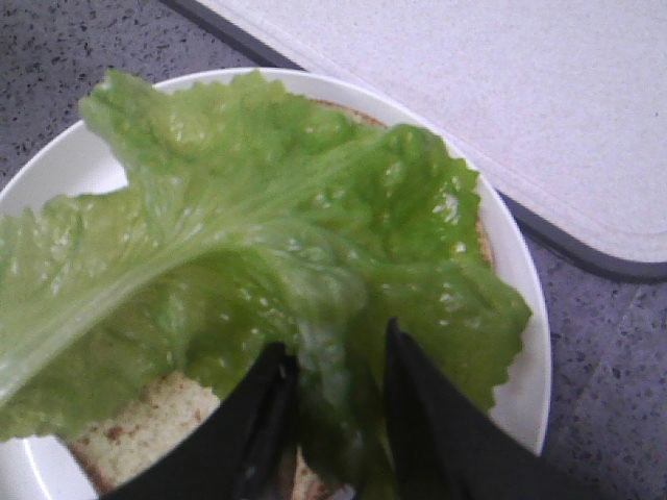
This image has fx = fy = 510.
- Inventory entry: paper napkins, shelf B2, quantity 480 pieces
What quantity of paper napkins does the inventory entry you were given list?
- The entry lists 480 pieces.
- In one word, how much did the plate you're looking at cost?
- Unknown
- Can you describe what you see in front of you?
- A large green lettuce leaf lies over a piece of browned, bread-like food on a round white plate. The plate sits on a dark speckled surface, next to a pale board with a dark edge. Dark, blurry gripper fingers reach in from the bottom of the view.
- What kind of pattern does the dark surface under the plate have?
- It is covered in fine speckles.
- From the camera's point of view, which is nearer: the lettuce located at (x=262, y=219) or point (x=630, y=351)?
- The lettuce located at (x=262, y=219)
- Say the depth of point (x=546, y=61).
- 20.9 centimetres
- Check the photo: how much farther is point (x=354, y=61) than point (x=371, y=409)?
- 10.4 centimetres
